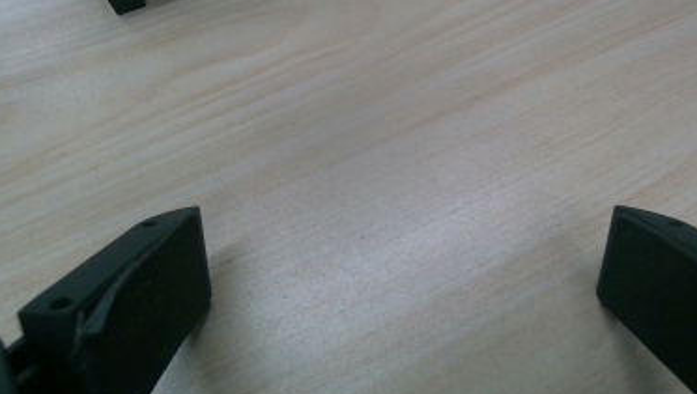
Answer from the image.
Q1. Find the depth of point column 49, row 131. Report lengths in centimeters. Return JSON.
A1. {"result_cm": 12.1}

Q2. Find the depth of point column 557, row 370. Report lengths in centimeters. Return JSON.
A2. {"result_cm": 9.0}

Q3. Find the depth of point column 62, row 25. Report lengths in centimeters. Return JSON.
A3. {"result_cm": 14.1}

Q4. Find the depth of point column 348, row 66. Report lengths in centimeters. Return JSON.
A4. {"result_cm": 13.0}

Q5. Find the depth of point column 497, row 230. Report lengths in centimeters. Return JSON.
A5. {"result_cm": 10.4}

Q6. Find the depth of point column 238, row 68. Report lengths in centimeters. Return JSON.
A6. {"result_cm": 13.0}

